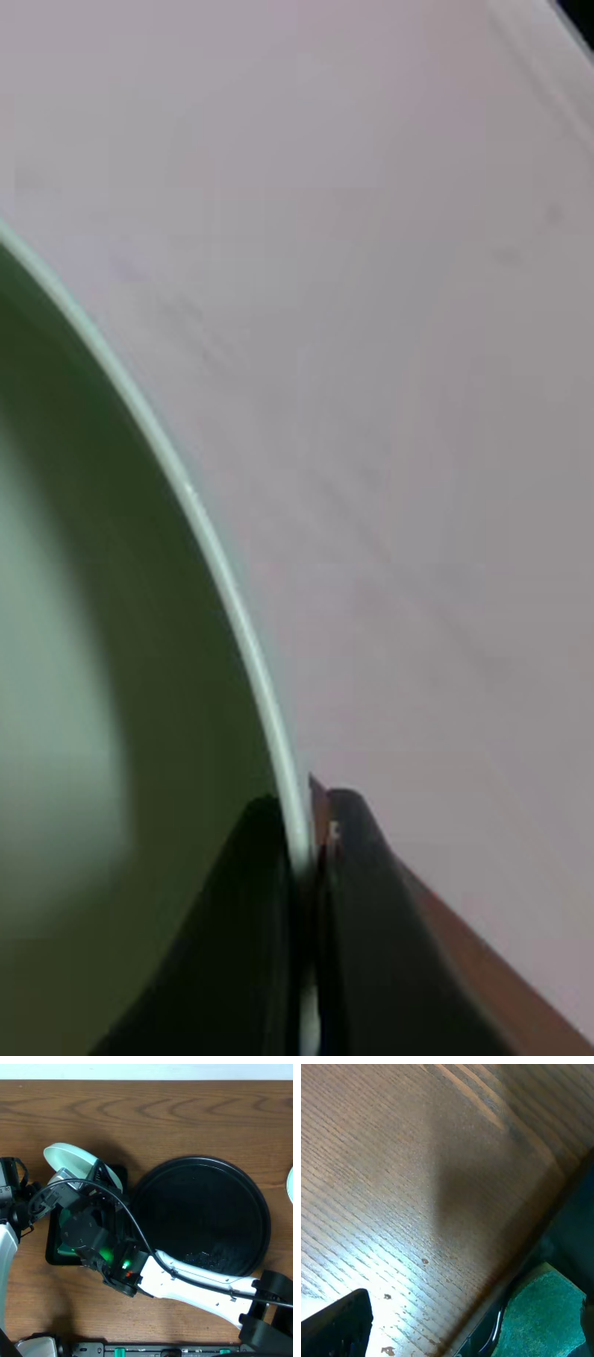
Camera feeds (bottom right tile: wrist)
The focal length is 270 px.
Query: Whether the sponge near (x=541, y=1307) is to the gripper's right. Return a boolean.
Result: True
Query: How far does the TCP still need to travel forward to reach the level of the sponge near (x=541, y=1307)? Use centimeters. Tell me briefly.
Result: 6.4 centimeters or so.
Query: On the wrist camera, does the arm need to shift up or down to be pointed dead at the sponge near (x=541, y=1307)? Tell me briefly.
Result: Down, in the camera frame.
